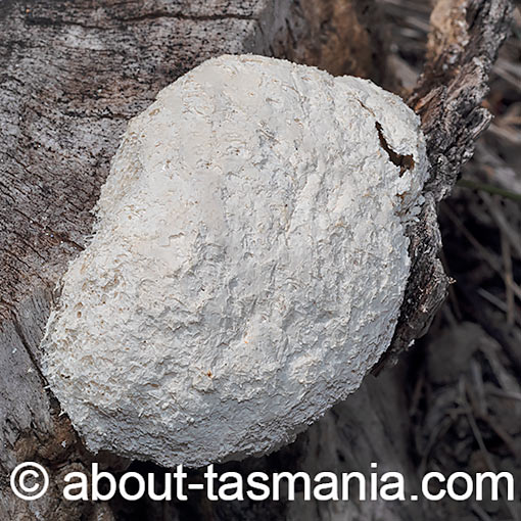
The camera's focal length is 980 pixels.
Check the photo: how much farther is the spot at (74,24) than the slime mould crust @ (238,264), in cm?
4.0cm
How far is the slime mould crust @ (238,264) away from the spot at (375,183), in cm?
3.5cm
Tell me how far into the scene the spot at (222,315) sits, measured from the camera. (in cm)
18.7cm
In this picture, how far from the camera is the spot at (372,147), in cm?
20.2cm
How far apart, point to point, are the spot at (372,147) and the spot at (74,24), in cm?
7.8cm
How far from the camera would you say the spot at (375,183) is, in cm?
20.0cm
